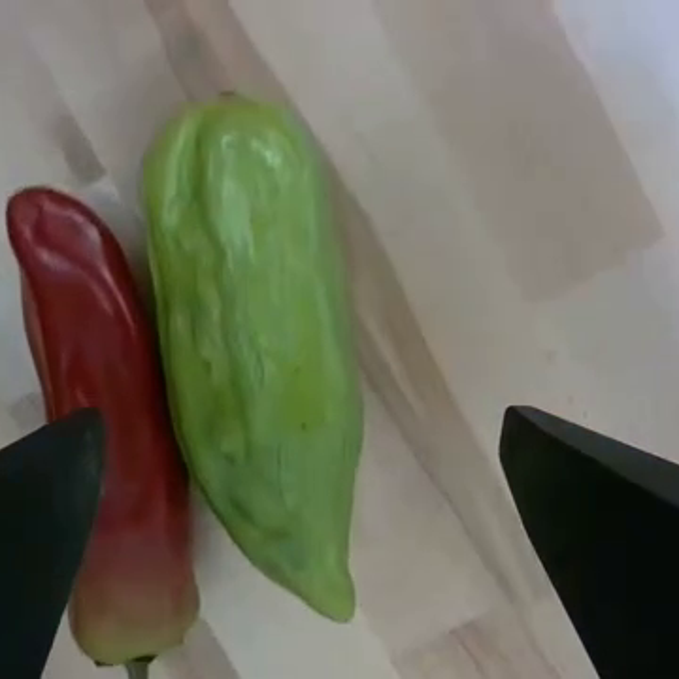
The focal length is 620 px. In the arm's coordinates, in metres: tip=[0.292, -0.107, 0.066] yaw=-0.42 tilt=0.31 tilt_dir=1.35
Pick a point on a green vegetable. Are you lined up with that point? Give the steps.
Green vegetable: at (255, 359)
Going straight down, the gripper lands at: (314, 409)
Error right in the picture: about -0.013 m
Error up in the picture: about 0.011 m
Picture right, in the arm's axes = (cos(yaw), sin(yaw)) = (cos(-0.42), sin(-0.42)) = (0.913, -0.408)
Picture up, in the arm's axes = (-sin(yaw), cos(yaw)) = (0.408, 0.913)
Move = error right * picture right + error up * picture up = -0.013 * (0.913, -0.408) + 0.011 * (0.408, 0.913) = (-0.007, 0.015) m
New position = tip + move = (0.292, -0.107) + (-0.007, 0.015) = (0.285, -0.092) m
Distance to move = sqrt((-0.007)^2 + 0.015^2) = 0.017 m
Lined up (within 0.02 m)? 0.017 < 0.02, so yes
